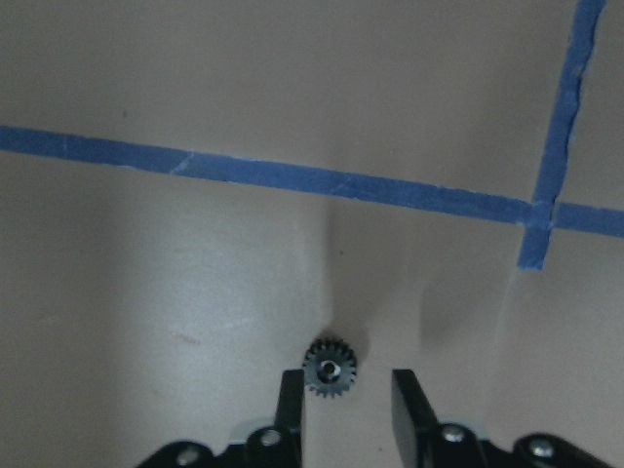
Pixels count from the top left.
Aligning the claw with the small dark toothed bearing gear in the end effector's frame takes 0.2 in to the left and 0.1 in up.
